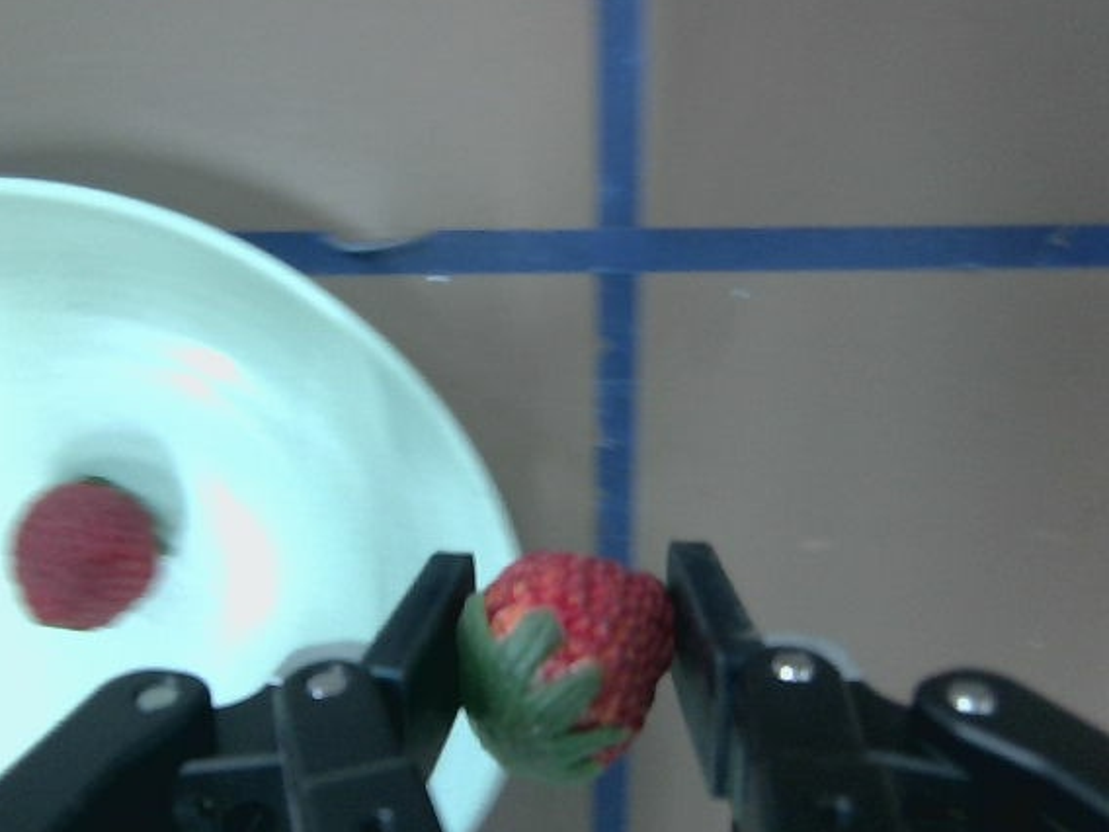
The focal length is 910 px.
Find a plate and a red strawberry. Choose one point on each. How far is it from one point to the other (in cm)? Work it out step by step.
Plate: at (57, 331), depth ≈ 19.3 cm
Red strawberry: at (569, 637), depth ≈ 12.8 cm
Gap in the image plane ≈ 11.3 cm
Depth gap = 19.3 - 12.8 = 6.5 cm
Total distance = √(gap in the image plane² + depth gap²) = √(11.3² + 6.5²) = 13.0 cm
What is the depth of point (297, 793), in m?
0.086
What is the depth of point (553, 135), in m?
0.193
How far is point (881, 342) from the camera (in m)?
0.210
